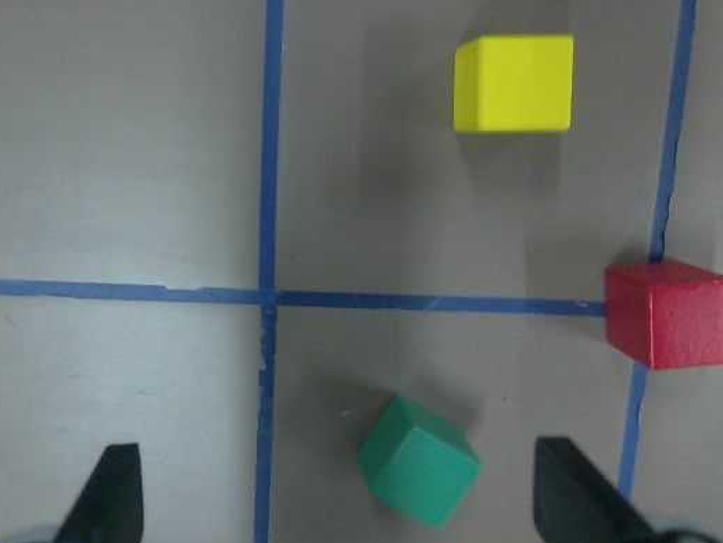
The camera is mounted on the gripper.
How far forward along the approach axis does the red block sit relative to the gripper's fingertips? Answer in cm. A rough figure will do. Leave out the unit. 20
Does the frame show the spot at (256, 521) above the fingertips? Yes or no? No.
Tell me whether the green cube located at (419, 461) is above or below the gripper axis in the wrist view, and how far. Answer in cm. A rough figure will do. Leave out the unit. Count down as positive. +10
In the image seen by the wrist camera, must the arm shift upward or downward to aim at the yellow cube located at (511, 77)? up
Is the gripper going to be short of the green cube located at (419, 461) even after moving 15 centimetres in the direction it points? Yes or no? Yes.
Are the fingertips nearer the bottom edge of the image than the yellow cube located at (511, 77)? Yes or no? Yes.
